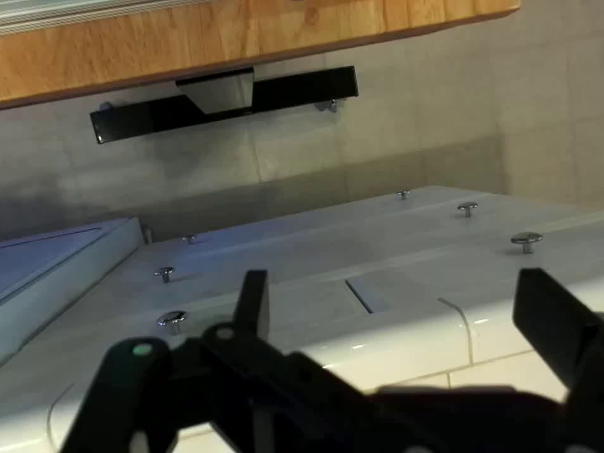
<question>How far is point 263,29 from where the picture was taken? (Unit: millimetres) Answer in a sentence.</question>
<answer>Point 263,29 sits 538 mm from the camera.</answer>
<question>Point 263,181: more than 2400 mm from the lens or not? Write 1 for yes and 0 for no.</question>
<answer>0</answer>
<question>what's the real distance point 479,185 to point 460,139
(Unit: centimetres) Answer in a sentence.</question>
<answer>The Euclidean distance from point 479,185 to point 460,139 measures 14.3 cm.</answer>
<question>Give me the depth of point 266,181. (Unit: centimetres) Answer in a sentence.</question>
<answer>The camera sees point 266,181 at a depth of 123.8 cm.</answer>
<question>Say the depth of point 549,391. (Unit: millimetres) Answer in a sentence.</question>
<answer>Point 549,391 lies at roughly 392 mm from the camera.</answer>
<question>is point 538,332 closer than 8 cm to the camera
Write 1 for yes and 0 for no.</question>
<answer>0</answer>
